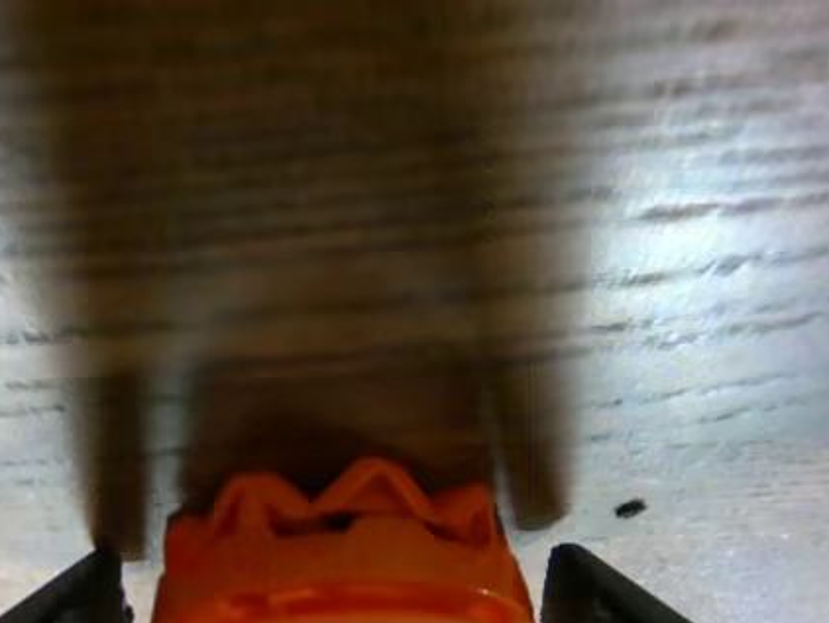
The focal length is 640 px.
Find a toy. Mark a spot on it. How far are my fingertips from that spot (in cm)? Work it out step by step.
Where the fingertips would meet: pixel (336, 581), depth ≈ 9.5 cm
Toy: pixel (340, 572), depth ≈ 6.6 cm
Forward = object depth − fingertip depth = 6.6 − 9.5 = -2.9 cm
Right of the fingertips ≈ 0.1 cm
Down from the fingertips ≈ -1.1 cm
Distance = √(forward² + right² + down²) = √((-2.9)² + 0.1² + (-1.1)²) = 3.1 cm
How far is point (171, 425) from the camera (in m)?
0.070
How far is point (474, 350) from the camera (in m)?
0.063
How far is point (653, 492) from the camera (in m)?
0.087
